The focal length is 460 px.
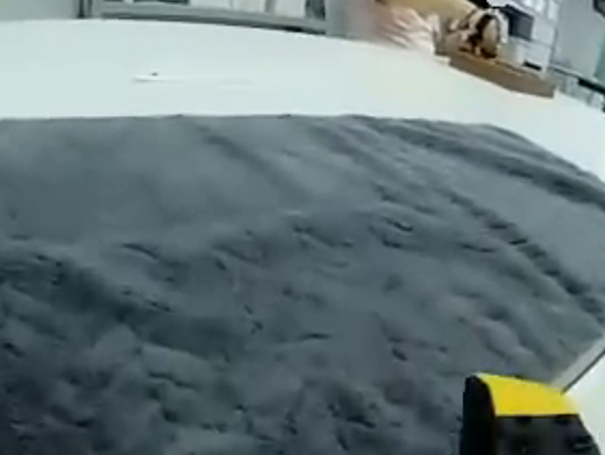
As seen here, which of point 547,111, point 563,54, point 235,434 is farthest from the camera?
point 563,54

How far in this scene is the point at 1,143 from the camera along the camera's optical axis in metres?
0.235

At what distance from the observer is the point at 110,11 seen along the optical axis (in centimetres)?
189.6

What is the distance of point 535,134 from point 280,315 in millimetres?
656

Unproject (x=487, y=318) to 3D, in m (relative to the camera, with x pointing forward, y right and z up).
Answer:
(0.211, 0.094, -0.045)

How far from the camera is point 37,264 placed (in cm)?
16.3

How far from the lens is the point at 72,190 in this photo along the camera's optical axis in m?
0.216

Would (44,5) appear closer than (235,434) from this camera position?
No

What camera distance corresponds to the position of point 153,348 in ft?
0.483

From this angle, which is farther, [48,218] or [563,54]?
[563,54]

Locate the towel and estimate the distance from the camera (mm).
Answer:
(212, 294), 180 mm

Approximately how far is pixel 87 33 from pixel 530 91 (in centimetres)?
124.5

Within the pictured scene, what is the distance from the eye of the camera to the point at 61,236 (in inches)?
7.20

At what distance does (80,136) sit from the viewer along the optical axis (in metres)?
0.276

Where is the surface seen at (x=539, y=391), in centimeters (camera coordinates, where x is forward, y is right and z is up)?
(10.2, 6.4, -4.3)

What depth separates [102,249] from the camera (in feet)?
0.606

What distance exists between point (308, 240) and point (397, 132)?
248 millimetres

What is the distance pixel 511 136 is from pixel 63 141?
542 millimetres
